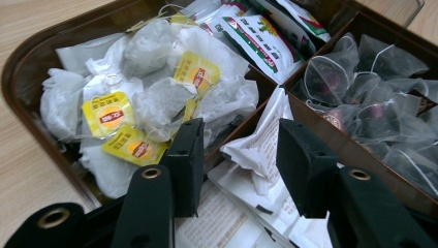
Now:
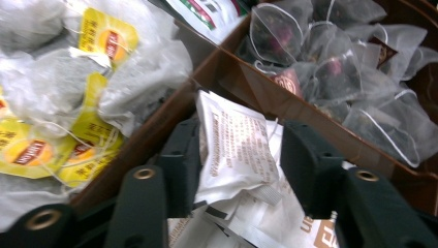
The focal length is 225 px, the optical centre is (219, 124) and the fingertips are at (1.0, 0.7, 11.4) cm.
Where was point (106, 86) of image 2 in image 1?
[197, 108]
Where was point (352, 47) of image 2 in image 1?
[394, 96]
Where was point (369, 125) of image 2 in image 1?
[407, 165]
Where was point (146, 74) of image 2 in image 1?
[227, 103]
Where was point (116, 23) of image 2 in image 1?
[205, 63]
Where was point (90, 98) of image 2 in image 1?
[187, 116]
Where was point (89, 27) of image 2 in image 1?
[185, 64]
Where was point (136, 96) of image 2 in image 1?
[217, 118]
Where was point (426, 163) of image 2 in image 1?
out of view
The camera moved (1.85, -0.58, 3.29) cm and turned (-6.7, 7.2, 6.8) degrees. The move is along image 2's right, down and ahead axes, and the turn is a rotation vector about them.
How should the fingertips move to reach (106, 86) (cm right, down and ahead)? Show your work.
Same point in image 1: (197, 108)
Lens distortion: small
With the camera's turn undone = (197, 108) rotated by (6.7, -7.2, -6.8) degrees = (164, 85)
Parallax in x = 164 − 106 = 58 px
Pixels from centre = 164 − 219 = -55 px
Depth = (focal length × move right − pixels from centre × move ahead) / parallax = (225 × 1.85 − (-55) × 3.29) / 58 = (416.25 − (-180.95)) / 58 = 597.2 / 58 = 10.3 cm
Right of the camera = (x − centre x) × depth / focal length = (106 − 219) × 10.3 / 225 = -5.2 cm
Down from the camera = (y − centre y) × depth / focal length = (86 − 124) × 10.3 / 225 = -1.7 cm
From the fingertips = (right, down, depth) − fingertips = (-5.2, -1.7, 10.3) − (1.0, 0.7, 11.4) = (-6.2, -2.4, -1.1) cm
Would the fingertips close on that exact spot? no
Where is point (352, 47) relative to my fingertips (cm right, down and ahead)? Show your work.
Same point in image 1: (394, 96)
Lens distortion: small
With the camera's turn undone = (394, 96) rotated by (6.7, -7.2, -6.8) degrees = (351, 54)
Parallax in y = 54 − 47 = 7 px, too small to triangulate
Depth ≈ 13.4 cm
Right of the camera = (x − centre x) × depth / focal length = (352 − 219) × 13.4 / 225 = 7.9 cm
Down from the camera = (y − centre y) × depth / focal length = (47 − 124) × 13.4 / 225 = -4.6 cm
From the fingertips = (right, down, depth) − fingertips = (7.9, -4.6, 13.4) − (1.0, 0.7, 11.4) = (6.9, -5.3, 2.0) cm
Would the fingertips close on that exact spot? no
